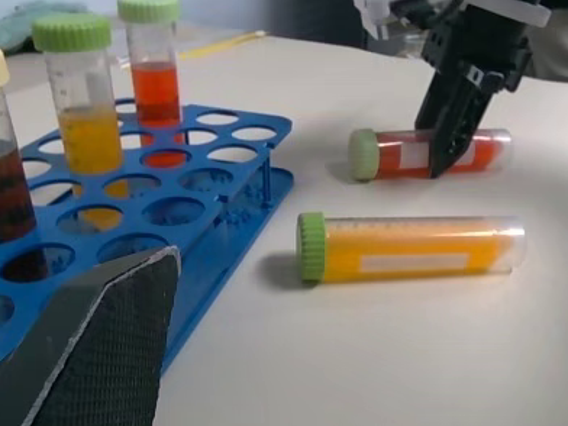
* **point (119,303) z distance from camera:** 78 mm
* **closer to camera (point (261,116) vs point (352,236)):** Point (352,236)
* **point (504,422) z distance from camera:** 205 mm
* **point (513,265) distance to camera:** 291 mm
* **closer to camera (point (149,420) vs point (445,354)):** Point (149,420)
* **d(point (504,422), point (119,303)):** 176 mm
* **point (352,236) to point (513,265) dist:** 88 mm
